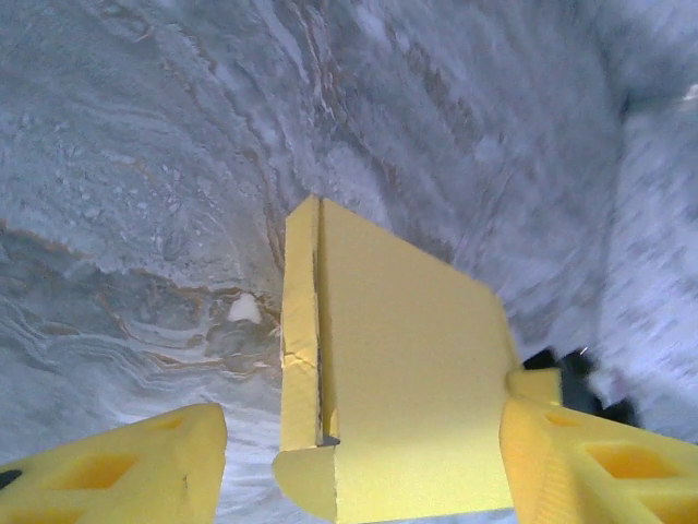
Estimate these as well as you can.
If I wanted my jaws lined up with the box at (404, 371), how far would I slide sideways? Answer in cm.
Approximately 2.4 centimetres to the right.
Looking down the gripper's axis, how far ahead of the tips is the box at (404, 371)? Answer in cm.
Close to 11.1 centimetres.
